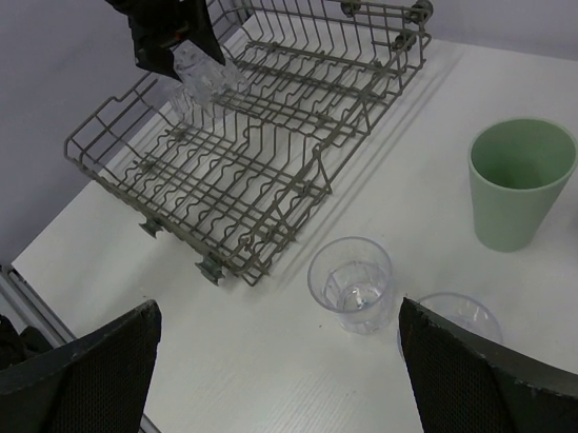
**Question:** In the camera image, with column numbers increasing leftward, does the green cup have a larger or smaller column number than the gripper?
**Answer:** Smaller

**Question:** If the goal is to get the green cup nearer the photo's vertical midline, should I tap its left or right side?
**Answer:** Right

